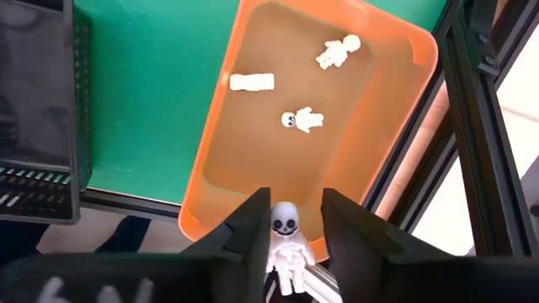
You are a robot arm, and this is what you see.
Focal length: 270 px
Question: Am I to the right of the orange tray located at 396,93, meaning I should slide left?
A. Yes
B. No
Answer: B.

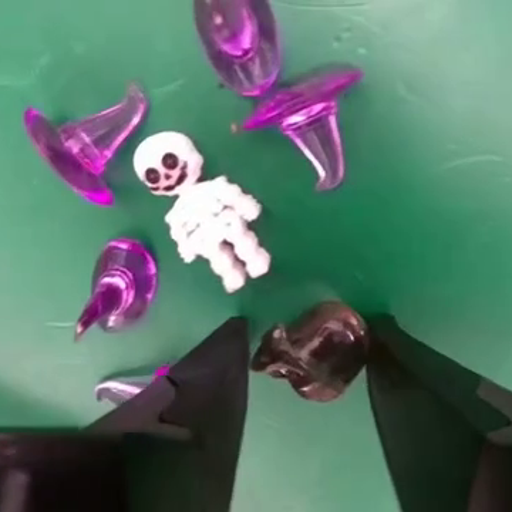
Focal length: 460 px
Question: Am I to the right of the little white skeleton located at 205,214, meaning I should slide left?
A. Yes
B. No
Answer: A.

